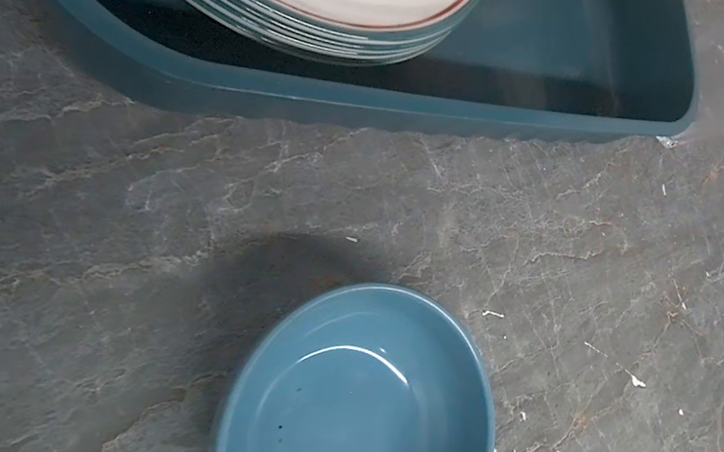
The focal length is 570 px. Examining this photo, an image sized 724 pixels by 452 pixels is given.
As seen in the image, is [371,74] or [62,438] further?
[371,74]

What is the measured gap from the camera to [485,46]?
0.347m

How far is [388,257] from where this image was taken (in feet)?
0.982

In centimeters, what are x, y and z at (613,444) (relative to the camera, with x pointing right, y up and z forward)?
(16.2, -13.5, 33.9)

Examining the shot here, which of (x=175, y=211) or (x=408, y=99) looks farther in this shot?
(x=175, y=211)

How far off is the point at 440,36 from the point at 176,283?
15.3cm

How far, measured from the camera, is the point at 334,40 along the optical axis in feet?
0.838

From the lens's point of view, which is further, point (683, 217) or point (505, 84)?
point (683, 217)

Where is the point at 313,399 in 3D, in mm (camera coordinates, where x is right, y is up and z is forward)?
(-18, -72, 266)

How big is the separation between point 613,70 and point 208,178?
284 millimetres

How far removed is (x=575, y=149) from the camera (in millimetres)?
373

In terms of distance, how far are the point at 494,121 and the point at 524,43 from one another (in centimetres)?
13.9

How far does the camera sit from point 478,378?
0.259 meters

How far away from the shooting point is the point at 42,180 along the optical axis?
0.801 ft

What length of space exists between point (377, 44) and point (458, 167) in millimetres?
93

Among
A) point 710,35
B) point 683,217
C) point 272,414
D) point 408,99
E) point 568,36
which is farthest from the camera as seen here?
point 710,35

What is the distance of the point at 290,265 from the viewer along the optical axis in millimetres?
277

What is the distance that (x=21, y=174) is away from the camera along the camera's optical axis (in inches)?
9.54

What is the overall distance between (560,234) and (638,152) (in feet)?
0.381

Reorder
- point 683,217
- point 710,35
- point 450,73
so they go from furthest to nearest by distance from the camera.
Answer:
point 710,35 → point 683,217 → point 450,73

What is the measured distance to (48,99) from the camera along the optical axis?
9.85 inches

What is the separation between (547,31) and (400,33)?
0.161 metres

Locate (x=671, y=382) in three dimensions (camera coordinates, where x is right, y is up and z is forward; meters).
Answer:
(0.227, -0.110, 0.376)
